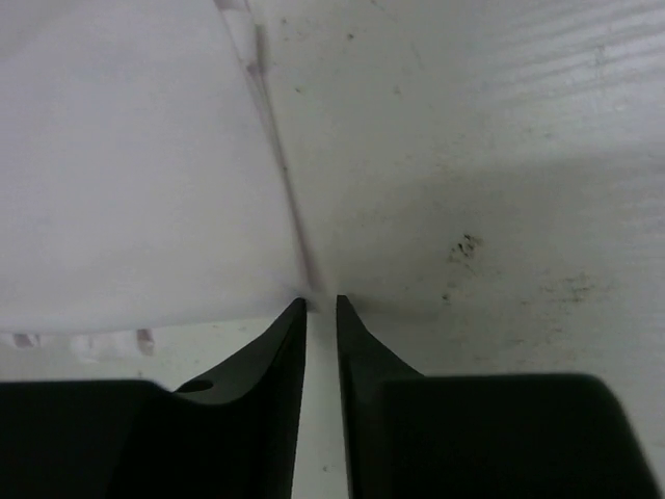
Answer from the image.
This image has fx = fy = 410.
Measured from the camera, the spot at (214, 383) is 76 millimeters away.
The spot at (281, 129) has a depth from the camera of 149 millimeters.
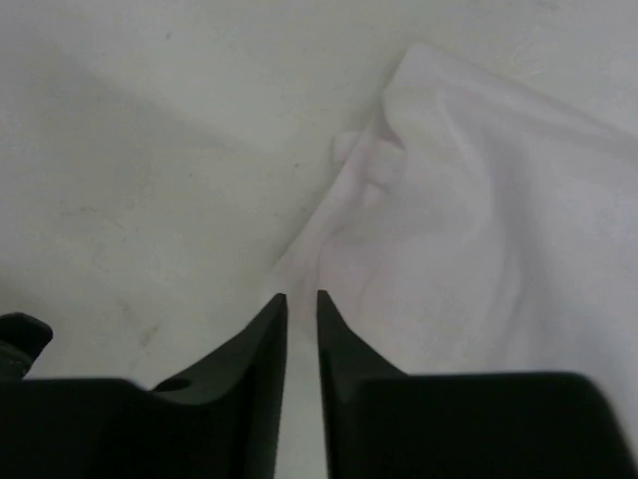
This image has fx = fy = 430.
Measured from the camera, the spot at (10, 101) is 296 millimeters away.
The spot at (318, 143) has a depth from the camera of 234 millimeters.
